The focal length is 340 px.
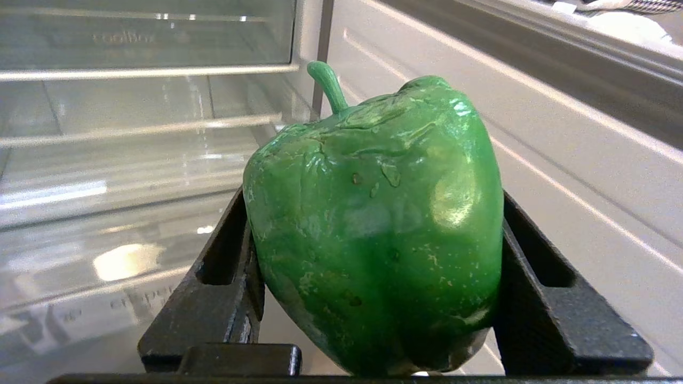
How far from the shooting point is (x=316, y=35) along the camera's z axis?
0.453 meters

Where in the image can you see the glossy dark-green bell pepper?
(378,229)

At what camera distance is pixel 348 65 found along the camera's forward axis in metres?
0.403

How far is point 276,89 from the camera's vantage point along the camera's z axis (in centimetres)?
57.9

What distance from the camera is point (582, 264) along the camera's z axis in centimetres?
21.3
